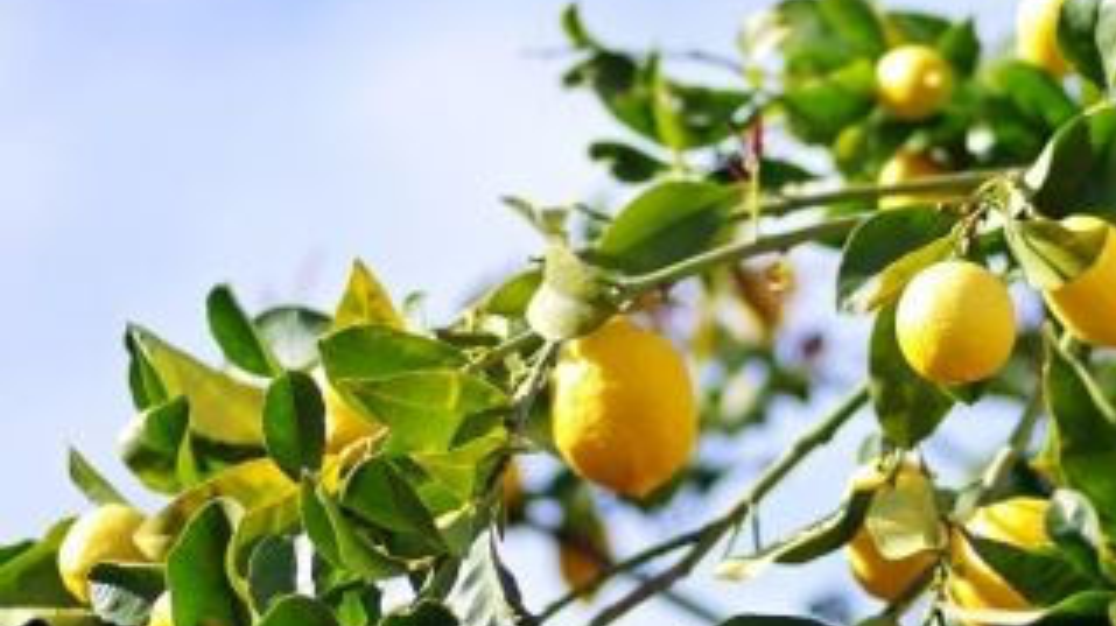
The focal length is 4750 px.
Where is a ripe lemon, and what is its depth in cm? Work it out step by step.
Position in the image: (624, 407)
Edges: (606, 323), (641, 494)
Size in the image = √((641 - 606)² + (494 - 323)²) = 175 px
Real size ≈ 7.6 cm
Distance from the camera = focal length × real size / size in the image = 4750 × 7.6 / 175 = 206.3 cm
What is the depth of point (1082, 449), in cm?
181.7
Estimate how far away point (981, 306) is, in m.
1.909
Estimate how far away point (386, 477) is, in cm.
191.2
